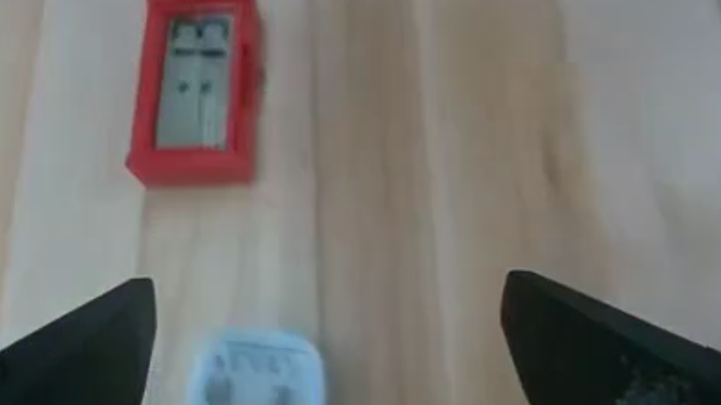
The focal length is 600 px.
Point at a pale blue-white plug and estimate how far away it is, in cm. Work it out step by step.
Pixel: (255, 396)
Edge pixels: (187, 403), (324, 403)
Span in the image = 324 - 187 = 137 px
Actual span: about 3.0 cm
Distance = focal length * actual span / span in the image = 600 * 3.0 / 137 = 13.1 cm
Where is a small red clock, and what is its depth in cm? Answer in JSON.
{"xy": [194, 81], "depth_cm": 18.2}
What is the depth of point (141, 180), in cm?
18.1
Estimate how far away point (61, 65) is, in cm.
20.6
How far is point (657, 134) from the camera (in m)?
0.17
